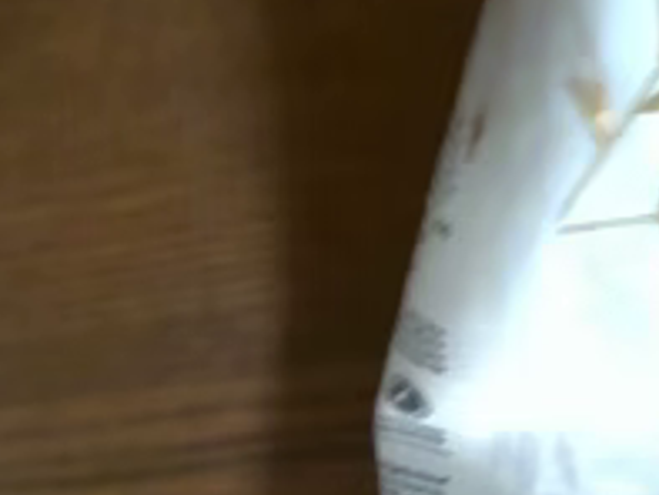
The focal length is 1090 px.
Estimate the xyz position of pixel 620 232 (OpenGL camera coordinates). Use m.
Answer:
(0.035, 0.002, -0.132)

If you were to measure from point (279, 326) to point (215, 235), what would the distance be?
1.9 centimetres

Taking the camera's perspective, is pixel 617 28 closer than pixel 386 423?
Yes

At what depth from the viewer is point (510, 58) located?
0.427ft

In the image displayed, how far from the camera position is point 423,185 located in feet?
0.597

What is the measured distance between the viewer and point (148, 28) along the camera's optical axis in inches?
6.68

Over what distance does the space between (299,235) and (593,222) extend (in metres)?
0.061

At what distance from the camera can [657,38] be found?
0.396ft

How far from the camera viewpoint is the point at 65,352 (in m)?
0.182

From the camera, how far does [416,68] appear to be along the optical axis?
6.95 inches

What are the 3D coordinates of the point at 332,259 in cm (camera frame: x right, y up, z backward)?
(0.0, -0.2, -18.3)

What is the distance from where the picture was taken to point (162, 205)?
0.177 metres

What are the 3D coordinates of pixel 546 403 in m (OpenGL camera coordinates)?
(0.029, -0.021, -0.149)

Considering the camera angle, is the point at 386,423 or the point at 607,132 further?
the point at 386,423

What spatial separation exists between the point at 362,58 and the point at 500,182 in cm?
4.7

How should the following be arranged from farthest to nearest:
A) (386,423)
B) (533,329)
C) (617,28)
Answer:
(386,423) → (533,329) → (617,28)

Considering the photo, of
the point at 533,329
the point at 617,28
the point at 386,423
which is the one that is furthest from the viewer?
the point at 386,423

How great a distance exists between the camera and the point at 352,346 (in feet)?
0.616

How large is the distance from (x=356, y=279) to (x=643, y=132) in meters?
0.070

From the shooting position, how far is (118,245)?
0.585 feet

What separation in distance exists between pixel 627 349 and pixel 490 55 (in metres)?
0.041

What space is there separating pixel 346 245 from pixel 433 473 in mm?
42
